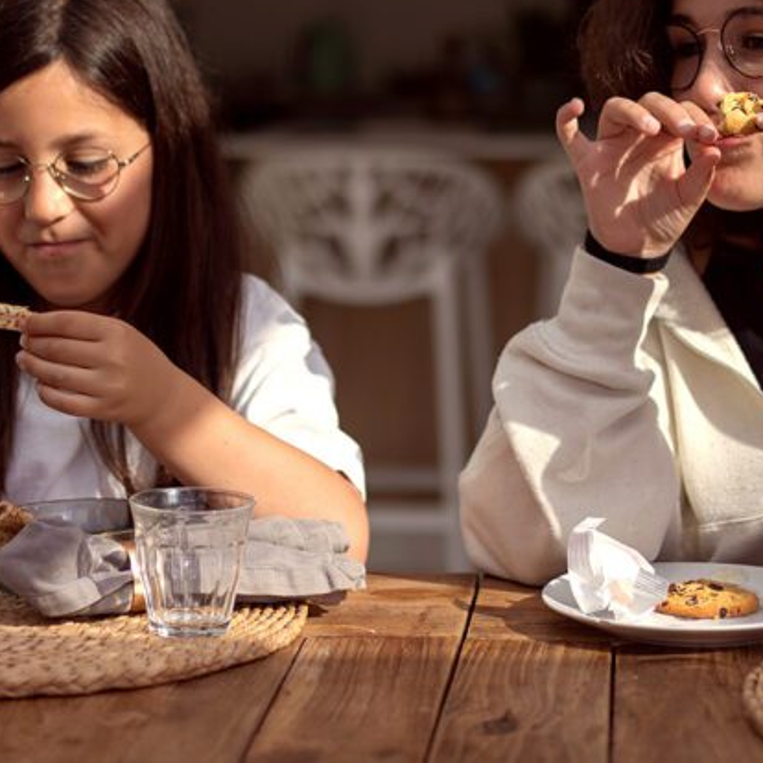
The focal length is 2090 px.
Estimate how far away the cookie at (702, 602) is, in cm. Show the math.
Endpoints: (660, 602), (759, 602)
True size ≈ 6.9 cm
Size in the image = 759 - 660 = 99 px
Distance from the camera = focal length * true size / size in the image = 2090 * 6.9 / 99 = 145.7 cm
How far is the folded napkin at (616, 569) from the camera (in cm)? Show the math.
Endpoints: (596, 518), (596, 619)
True size ≈ 6.9 cm
Size in the image = 619 - 518 = 101 px
Distance from the camera = focal length * true size / size in the image = 2090 * 6.9 / 101 = 142.8 cm
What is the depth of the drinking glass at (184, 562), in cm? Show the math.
Endpoints: (187, 486), (187, 639)
True size ≈ 10.0 cm
Size in the image = 639 - 486 = 153 px
Distance from the camera = focal length * true size / size in the image = 2090 * 10.0 / 153 = 136.6 cm
